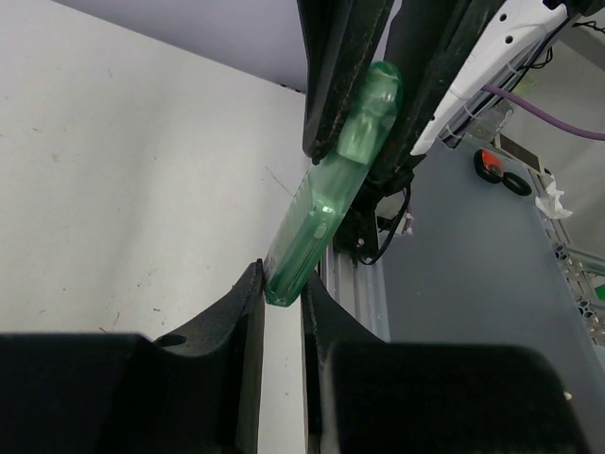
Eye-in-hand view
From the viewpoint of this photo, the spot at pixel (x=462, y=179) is 74.6 cm away.
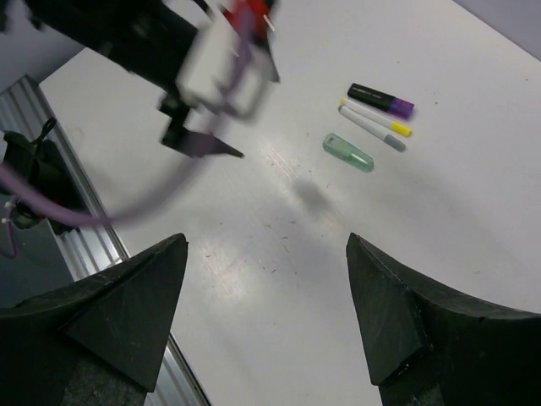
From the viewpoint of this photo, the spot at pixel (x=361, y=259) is 12.5 cm away.
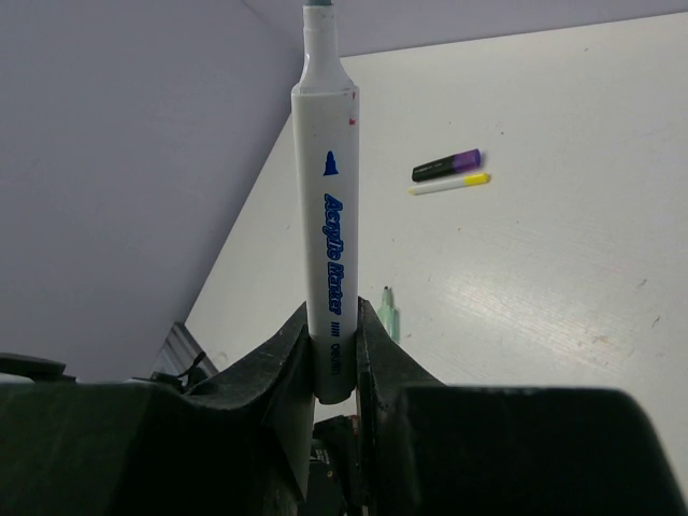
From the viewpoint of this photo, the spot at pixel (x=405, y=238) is 60.2 cm away.
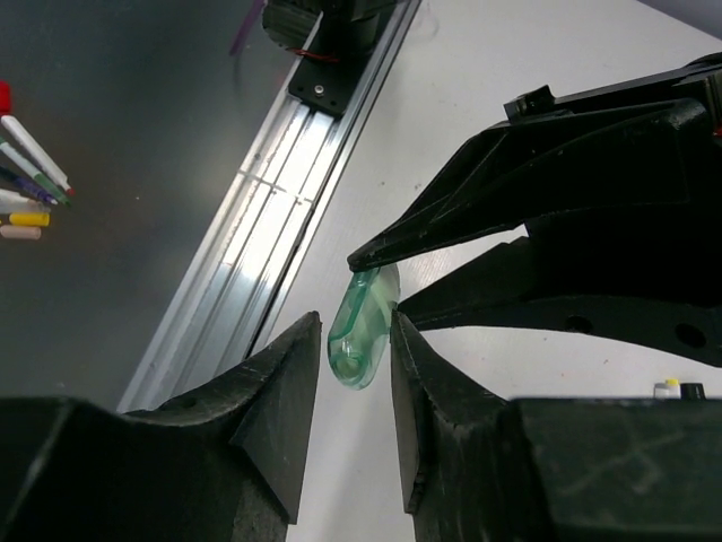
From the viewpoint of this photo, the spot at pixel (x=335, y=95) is 50.6 cm away.
